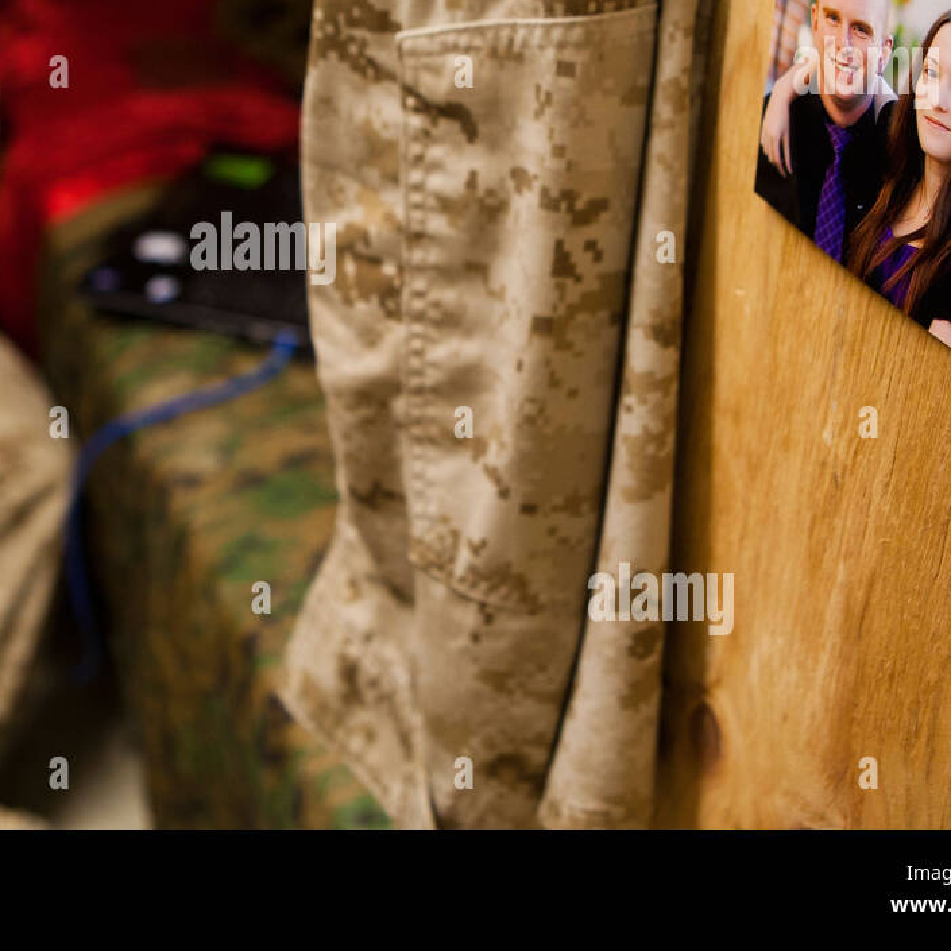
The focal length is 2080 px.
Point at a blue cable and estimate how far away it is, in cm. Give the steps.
Pixel: (105, 443)
Edge pixels: (74, 677), (285, 331)
Size in pixels = sqrt((285 - 74)^2 + (677 - 331)^2) = 405 px
True size: about 44.7 cm
Depth = focal length * true size / size in pixels = 2080 * 44.7 / 405 = 229.6 cm
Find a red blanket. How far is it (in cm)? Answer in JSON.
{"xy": [112, 73], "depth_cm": 279.3}
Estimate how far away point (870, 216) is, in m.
1.317
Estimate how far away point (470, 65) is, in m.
1.443
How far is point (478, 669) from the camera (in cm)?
154.4
